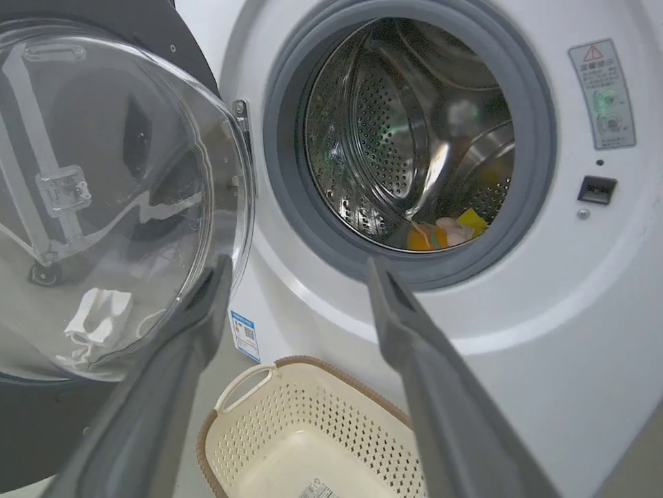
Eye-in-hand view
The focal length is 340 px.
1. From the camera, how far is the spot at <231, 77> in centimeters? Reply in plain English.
The spot at <231, 77> lies at roughly 44.9 centimetres from the camera.
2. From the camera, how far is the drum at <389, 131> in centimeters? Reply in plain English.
The drum at <389, 131> lies at roughly 74.8 centimetres from the camera.
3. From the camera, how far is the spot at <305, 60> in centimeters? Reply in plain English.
The spot at <305, 60> lies at roughly 39.2 centimetres from the camera.
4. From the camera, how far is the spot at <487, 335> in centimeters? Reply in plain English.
The spot at <487, 335> lies at roughly 39.7 centimetres from the camera.
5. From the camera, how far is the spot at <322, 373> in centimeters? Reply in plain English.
The spot at <322, 373> lies at roughly 55.2 centimetres from the camera.
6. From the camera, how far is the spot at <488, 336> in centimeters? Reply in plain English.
The spot at <488, 336> lies at roughly 39.6 centimetres from the camera.
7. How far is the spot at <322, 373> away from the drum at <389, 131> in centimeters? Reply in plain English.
distance from the spot at <322, 373> to the drum at <389, 131> is roughly 51.7 centimetres
